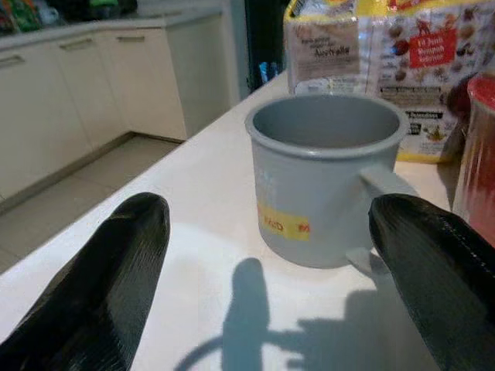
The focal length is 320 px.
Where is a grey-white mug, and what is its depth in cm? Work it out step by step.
Position in the image: (322, 216)
Edges: (255, 188), (393, 172)
Size in the image = sqrt((393 - 255)**2 + (188 - 172)**2) = 139 px
Physical size ~ 7.1 cm
Depth = focal length * physical size / size in the image = 320 * 7.1 / 139 = 16.3 cm
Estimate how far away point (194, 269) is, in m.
0.187
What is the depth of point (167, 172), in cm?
28.6
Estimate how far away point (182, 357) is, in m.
0.144
